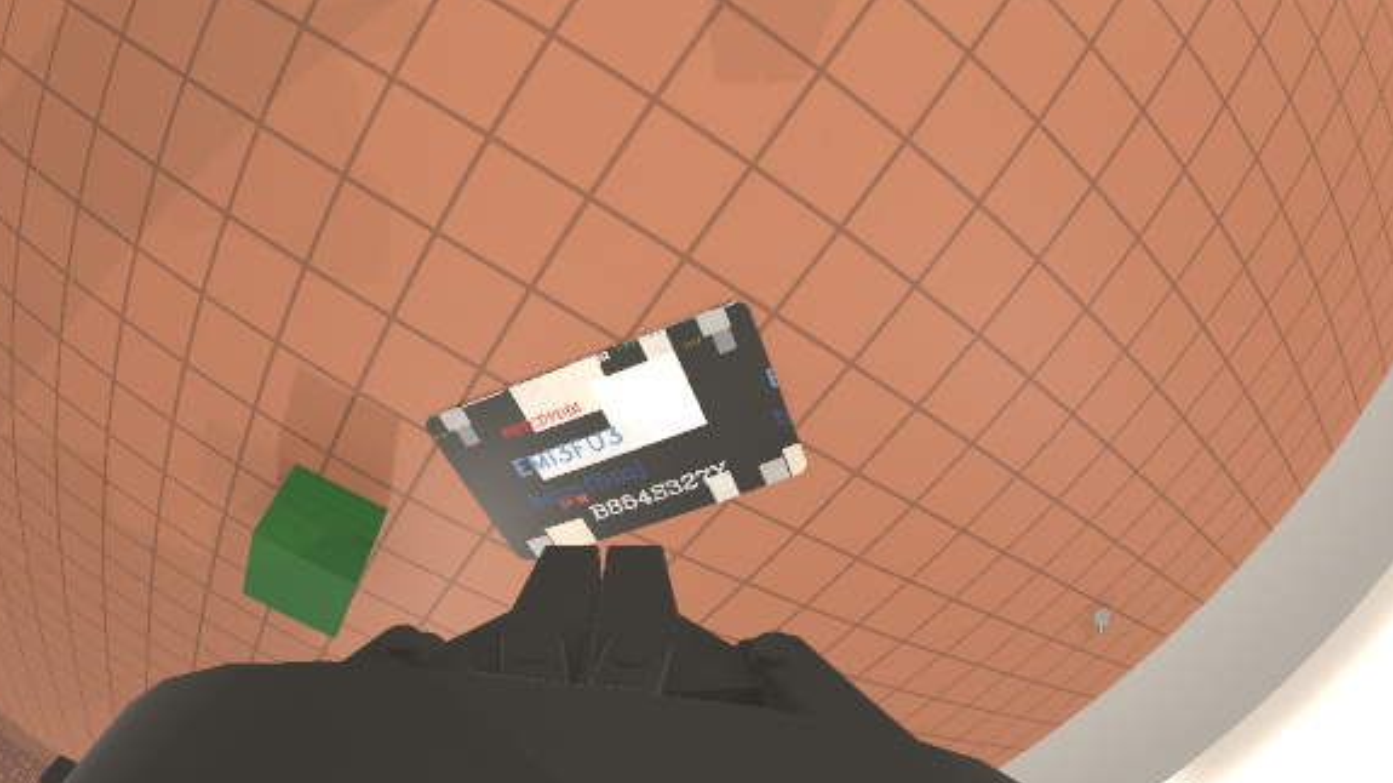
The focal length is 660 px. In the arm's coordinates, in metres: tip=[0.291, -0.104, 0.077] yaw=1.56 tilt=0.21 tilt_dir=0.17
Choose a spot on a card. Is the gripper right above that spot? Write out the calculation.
Card: pixel (626, 435)
Spot straight below the gripper: (616, 381)
Error right in the picture ≈ 0.002 m
Error up in the picture ≈ -0.016 m
Picture right, in the arm's axes = (cos(yaw), sin(yaw)) = (cos(1.56), sin(1.56)) = (0.011, 1.000)
Picture up, in the arm's axes = (-sin(yaw), cos(yaw)) = (-1.000, 0.011)
Move = error right × picture right + error up × picture up = 0.002 × (0.011, 1.000) + (-0.016) × (-1.000, 0.011) = (0.016, 0.002) m
Goal = tip + move = (0.291, -0.104) + (0.016, 0.002) = (0.307, -0.102) m
Length of the move = √(0.016² + 0.002²) = 0.016 m
Lined up (within 0.02 m)? 0.016 < 0.02, so yes
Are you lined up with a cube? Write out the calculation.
Cube: pixel (311, 551)
Spot straight below the gripper: (616, 381)
Error right in the picture ≈ -0.080 m
Error up in the picture ≈ -0.035 m
Picture right, in the arm's axes = (cos(yaw), sin(yaw)) = (cos(1.56), sin(1.56)) = (0.011, 1.000)
Picture up, in the arm's axes = (-sin(yaw), cos(yaw)) = (-1.000, 0.011)
Move = error right × picture right + error up × picture up = -0.080 × (0.011, 1.000) + (-0.035) × (-1.000, 0.011) = (0.034, -0.080) m
Goal = tip + move = (0.291, -0.104) + (0.034, -0.080) = (0.325, -0.184) m
Length of the move = √(0.034² + (-0.080)²) = 0.087 m
Lined up (within 0.02 m)? 0.087 ≥ 0.02, so no
